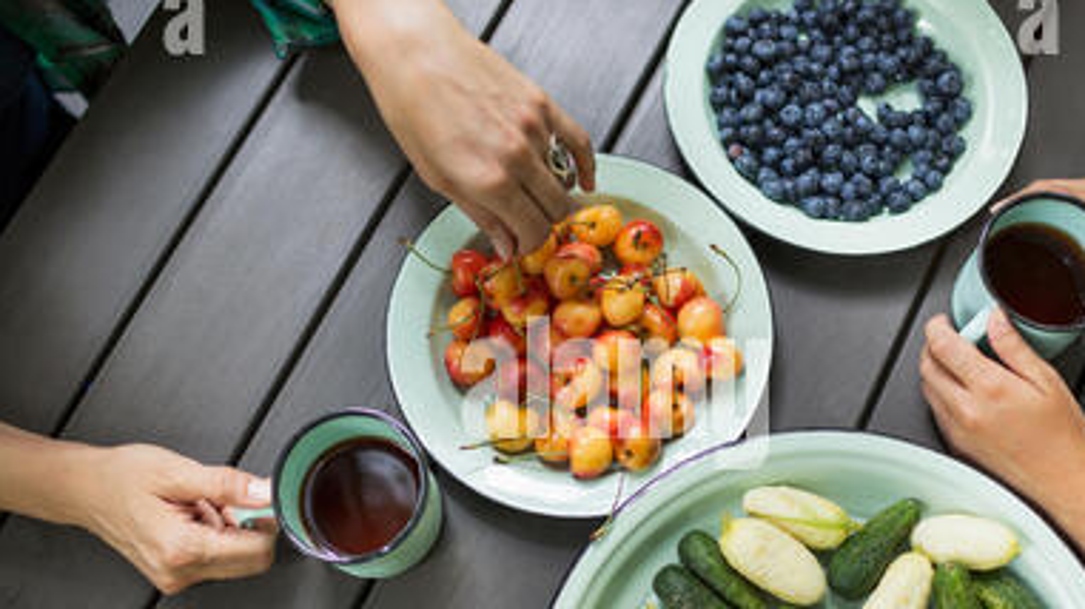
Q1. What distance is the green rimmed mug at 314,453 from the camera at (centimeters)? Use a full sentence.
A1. The scene depth at the green rimmed mug at 314,453 is 61.8 cm.

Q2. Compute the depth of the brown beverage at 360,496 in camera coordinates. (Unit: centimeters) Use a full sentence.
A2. Measured from the camera, the brown beverage at 360,496 is 62.9 cm away.

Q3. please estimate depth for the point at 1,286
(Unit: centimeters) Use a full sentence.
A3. The point at 1,286 lies at roughly 70.4 cm from the camera.

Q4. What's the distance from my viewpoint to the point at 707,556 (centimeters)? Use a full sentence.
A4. The estimated depth of the point at 707,556 from the camera is 62.7 cm.

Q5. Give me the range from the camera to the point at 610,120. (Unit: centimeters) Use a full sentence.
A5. The estimated depth of the point at 610,120 from the camera is 71.7 cm.

